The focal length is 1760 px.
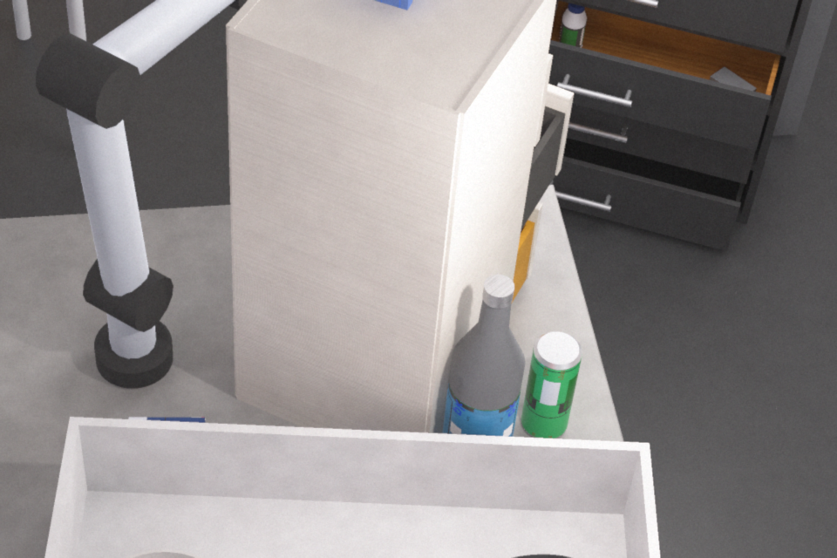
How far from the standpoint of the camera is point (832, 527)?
290.1 cm

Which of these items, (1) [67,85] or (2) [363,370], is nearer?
(1) [67,85]

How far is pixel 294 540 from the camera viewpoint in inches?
73.56

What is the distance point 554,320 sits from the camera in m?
2.100

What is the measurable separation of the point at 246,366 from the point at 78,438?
218 millimetres

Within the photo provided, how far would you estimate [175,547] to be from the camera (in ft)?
6.079

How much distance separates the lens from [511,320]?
2.095 metres

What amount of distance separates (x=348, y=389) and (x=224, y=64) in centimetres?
179.8

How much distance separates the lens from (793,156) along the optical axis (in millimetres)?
3487

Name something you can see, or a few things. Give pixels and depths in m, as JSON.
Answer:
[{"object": "bottle", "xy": [486, 370], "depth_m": 1.778}]

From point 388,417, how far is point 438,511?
0.118m

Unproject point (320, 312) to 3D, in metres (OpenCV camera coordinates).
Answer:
(-0.101, 0.035, 1.812)

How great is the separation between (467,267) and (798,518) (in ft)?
4.438

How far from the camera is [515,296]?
6.914ft

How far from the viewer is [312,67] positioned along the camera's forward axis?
157.2 centimetres

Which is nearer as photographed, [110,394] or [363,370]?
[363,370]

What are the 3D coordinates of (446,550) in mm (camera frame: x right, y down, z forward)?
(30, 288, 1872)

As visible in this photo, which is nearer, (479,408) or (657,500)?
(479,408)
